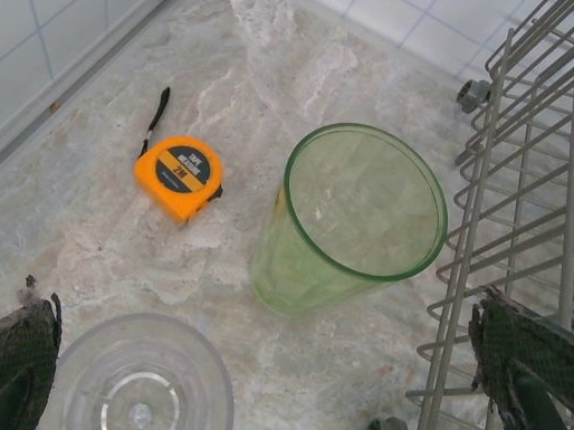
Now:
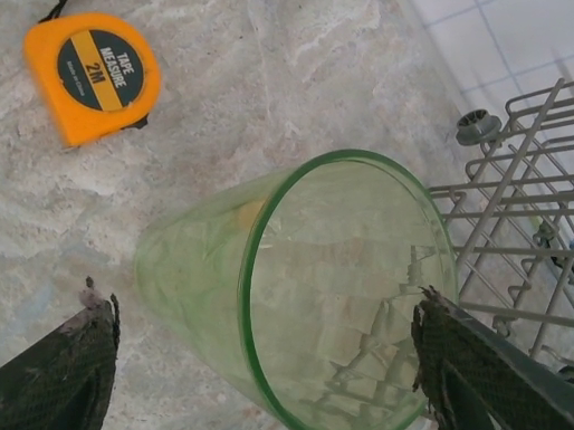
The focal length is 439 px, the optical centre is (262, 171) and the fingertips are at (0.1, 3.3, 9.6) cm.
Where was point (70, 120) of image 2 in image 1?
[176, 205]
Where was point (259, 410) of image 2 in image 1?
[392, 366]
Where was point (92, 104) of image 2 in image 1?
[185, 190]
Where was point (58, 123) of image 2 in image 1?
[170, 211]
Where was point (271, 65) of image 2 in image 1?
[290, 123]
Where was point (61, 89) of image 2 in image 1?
[165, 189]
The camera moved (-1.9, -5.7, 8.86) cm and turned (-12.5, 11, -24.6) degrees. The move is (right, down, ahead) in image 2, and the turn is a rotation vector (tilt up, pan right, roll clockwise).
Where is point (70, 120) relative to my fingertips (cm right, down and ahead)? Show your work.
Same point in image 1: (176, 205)
Lens distortion: small
With the camera's turn undone = (176, 205) rotated by (12.5, -11, 24.6) degrees = (98, 49)
Disparity in y = 49 - 120 = -71 px
Pixels from centre = 49 - 171 = -122 px
Depth = (focal length · move down - pixels from centre · move ahead) / disparity = (439 · (-5.7) - (-122) · 8.86) / (-71) = (-2502.3 - (-1080.92)) / (-71) = -1421.38 / (-71) = 20.0 cm
Right of the camera = (x - centre x) · depth / focal length = (70 - 262) · 20.0 / 439 = -8.7 cm
Down from the camera = (y - centre y) · depth / focal length = (120 - 171) · 20.0 / 439 = -2.3 cm
Offset = (right, down, depth) - fingertips = (-8.7, -2.3, 20.0) - (0.1, 3.3, 9.6) = (-8.8, -5.6, 10.4) cm
Would closing now pinch that exact spot? no
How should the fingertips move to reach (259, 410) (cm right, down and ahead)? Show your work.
Same point in image 1: (392, 366)
Lens distortion: small
With the camera's turn undone = (392, 366) rotated by (12.5, -11, 24.6) degrees = (236, 275)
Disparity in y = 275 - 410 = -135 px
Pixels from centre = 275 - 171 = 104 px
Depth = (focal length · move down - pixels from centre · move ahead) / disparity = (439 · (-5.7) - 104 · 8.86) / (-135) = (-2502.3 - 921.44) / (-135) = -3423.74 / (-135) = 25.4 cm
Right of the camera = (x - centre x) · depth / focal length = (259 - 262) · 25.4 / 439 = -0.2 cm
Down from the camera = (y - centre y) · depth / focal length = (410 - 171) · 25.4 / 439 = 13.8 cm
Offset = (right, down, depth) - fingertips = (-0.2, 13.8, 25.4) - (0.1, 3.3, 9.6) = (-0.3, 10.5, 15.8) cm
Would closing now pinch that exact spot? no
